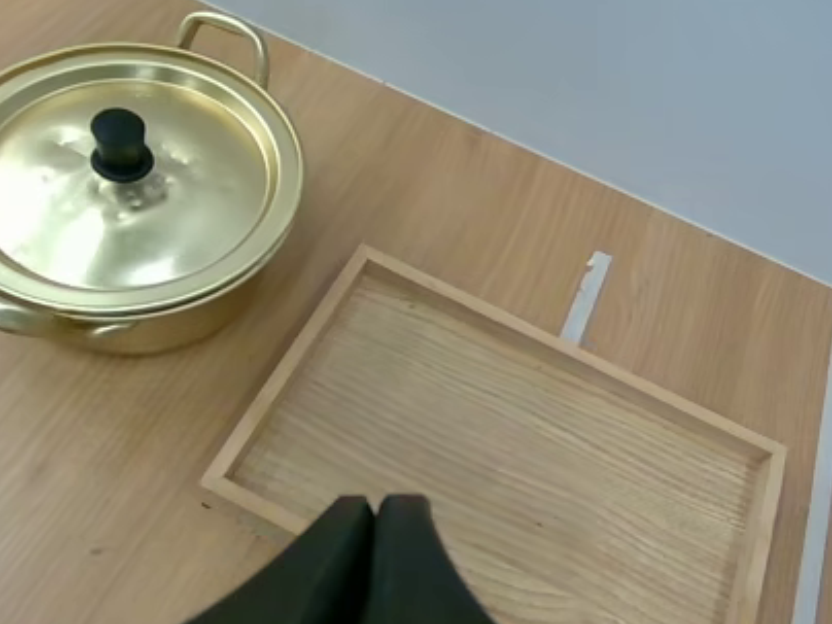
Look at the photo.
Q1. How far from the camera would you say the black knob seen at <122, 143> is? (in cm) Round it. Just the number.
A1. 36

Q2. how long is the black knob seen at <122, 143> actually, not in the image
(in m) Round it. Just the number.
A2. 0.03

